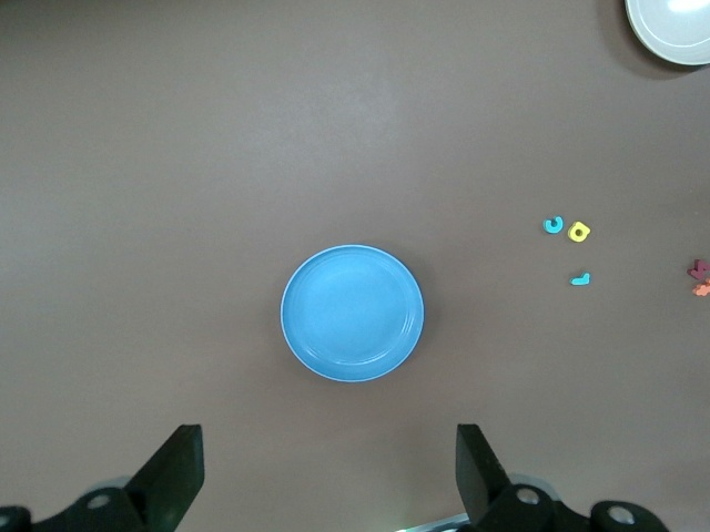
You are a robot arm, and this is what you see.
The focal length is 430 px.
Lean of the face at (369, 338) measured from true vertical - 87 deg
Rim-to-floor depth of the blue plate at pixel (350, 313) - 0.7 inches
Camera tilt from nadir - 10 deg
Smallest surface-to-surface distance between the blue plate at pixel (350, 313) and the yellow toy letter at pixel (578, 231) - 8.8 inches
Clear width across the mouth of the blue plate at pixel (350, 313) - 7.3 inches
